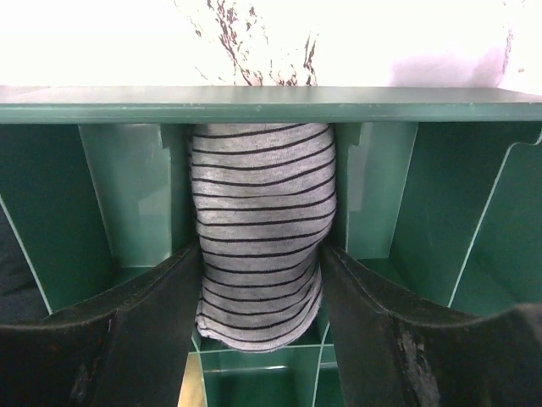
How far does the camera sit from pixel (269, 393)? The scene depth at pixel (269, 393) is 25.4 centimetres.
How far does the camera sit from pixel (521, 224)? The scene depth at pixel (521, 224) is 18.4 centimetres.
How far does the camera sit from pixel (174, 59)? The scene depth at pixel (174, 59) is 15.5 centimetres.
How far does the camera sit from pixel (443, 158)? The scene depth at pixel (443, 158) is 16.2 centimetres.
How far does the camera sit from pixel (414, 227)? The scene depth at pixel (414, 227) is 19.0 centimetres.
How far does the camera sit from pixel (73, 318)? The scene depth at pixel (73, 318) is 6.9 centimetres.
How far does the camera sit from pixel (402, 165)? The image puts pixel (402, 165) at a depth of 19.1 centimetres.
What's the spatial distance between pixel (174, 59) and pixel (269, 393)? In the real scene, pixel (174, 59) and pixel (269, 393) are separated by 23.9 centimetres, point to point.
